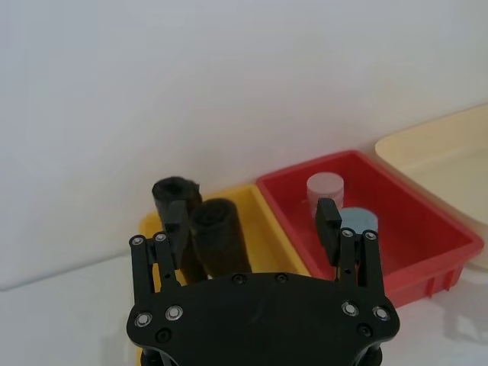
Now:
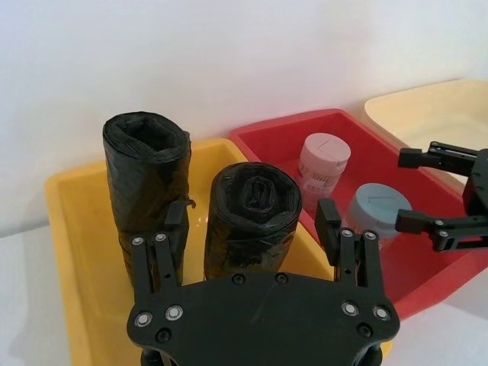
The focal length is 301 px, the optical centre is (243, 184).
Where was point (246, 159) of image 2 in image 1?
[265, 201]
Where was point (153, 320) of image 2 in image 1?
on the gripper
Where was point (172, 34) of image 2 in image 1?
[201, 126]
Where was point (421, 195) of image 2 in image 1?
[418, 217]
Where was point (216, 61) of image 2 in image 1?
[233, 135]
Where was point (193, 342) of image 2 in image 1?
on the gripper
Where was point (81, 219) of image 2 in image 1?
hidden
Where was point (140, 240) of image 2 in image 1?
on the gripper
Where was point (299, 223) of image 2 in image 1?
[287, 240]
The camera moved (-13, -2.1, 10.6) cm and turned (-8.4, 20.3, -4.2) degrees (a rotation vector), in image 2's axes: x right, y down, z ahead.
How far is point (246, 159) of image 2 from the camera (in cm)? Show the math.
Same point in image 1: (265, 201)
Lens distortion: small
Corrected for the turn = (265, 201) rotated by (8.4, -20.3, 4.2) degrees = (156, 154)
Shift in x = 156 − 246 = -90 px
Pixels from centre = 156 − 243 = -87 px
Depth = (focal length × move right − pixels from centre × move ahead) ÷ shift = (301 × (-13) − (-87) × 10.6) ÷ (-90) = (-3913 − (-922.2)) ÷ (-90) = -2990.8 ÷ (-90) = 33.2 cm
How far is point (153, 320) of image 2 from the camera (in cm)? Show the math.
Same point in image 1: it moves with the camera, so can't triangulate
Estimated depth ≈ 9.9 cm
